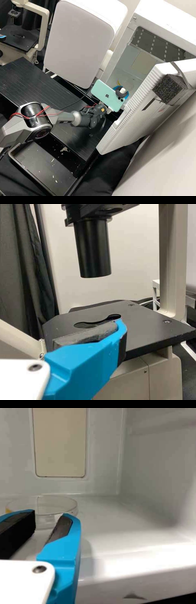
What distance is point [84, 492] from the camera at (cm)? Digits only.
36.4

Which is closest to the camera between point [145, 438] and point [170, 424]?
point [170, 424]

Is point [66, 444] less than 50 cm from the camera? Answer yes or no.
Yes

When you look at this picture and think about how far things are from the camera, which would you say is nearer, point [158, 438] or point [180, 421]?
point [180, 421]

